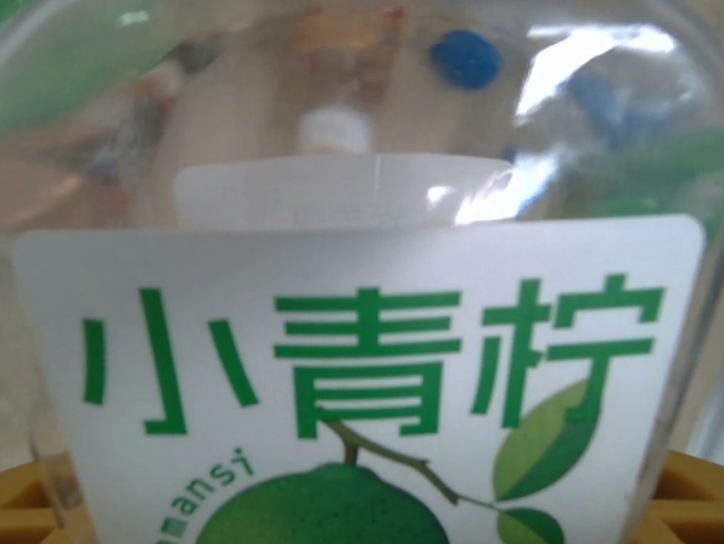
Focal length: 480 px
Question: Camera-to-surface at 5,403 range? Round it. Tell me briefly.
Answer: About 22 centimeters from the camera.

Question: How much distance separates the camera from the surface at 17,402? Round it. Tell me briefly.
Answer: 22 centimeters, roughly.

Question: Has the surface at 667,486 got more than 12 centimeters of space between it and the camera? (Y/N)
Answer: N

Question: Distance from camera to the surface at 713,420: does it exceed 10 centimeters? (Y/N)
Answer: Y

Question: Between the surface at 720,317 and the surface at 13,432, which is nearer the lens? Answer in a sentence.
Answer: The surface at 13,432 is nearer.

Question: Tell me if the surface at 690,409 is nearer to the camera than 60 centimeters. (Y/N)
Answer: Y

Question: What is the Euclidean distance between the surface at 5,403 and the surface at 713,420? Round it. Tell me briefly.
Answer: About 41 centimeters, straight-line.

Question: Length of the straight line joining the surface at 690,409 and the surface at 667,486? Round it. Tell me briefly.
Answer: Around 31 centimeters.

